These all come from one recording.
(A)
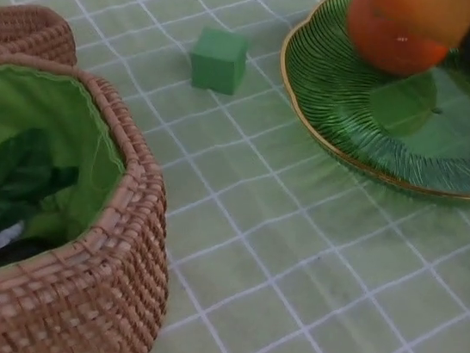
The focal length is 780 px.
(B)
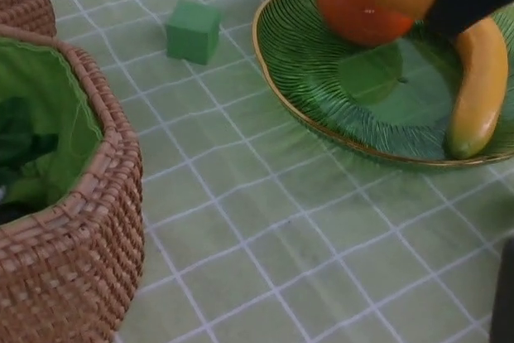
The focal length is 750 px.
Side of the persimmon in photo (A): right.
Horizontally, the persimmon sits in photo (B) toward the right.
